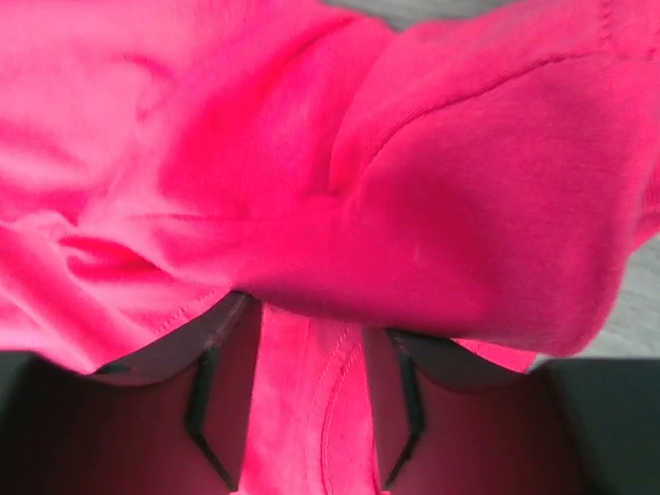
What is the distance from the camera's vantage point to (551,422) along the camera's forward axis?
0.037 meters

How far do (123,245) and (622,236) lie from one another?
15.5cm

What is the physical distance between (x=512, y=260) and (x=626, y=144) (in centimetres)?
3.7

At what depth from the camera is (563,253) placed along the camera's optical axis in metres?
0.109

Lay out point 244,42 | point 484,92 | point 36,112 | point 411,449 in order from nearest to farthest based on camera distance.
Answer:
point 411,449 → point 484,92 → point 244,42 → point 36,112

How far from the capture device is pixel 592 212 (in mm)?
108

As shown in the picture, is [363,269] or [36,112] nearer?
[363,269]

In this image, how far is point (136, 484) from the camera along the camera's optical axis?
0.058m

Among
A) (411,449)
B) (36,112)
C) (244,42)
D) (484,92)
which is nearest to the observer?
(411,449)

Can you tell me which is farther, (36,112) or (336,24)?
(36,112)

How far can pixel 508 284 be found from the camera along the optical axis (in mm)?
111

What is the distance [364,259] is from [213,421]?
58mm

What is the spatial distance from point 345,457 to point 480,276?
0.105 m

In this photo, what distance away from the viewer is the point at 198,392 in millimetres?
74

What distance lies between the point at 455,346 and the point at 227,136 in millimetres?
92

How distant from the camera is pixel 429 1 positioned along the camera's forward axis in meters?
0.128

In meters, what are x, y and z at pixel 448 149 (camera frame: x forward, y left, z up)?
(0.113, -0.030, 0.025)

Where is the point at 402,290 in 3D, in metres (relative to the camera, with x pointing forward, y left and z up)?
(0.117, -0.019, -0.011)

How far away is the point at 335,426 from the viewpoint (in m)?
0.175

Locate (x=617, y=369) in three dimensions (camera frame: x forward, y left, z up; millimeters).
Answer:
(36, -22, -10)

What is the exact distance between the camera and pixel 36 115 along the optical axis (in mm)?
158

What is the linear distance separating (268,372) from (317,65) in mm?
115

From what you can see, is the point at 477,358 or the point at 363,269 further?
the point at 363,269
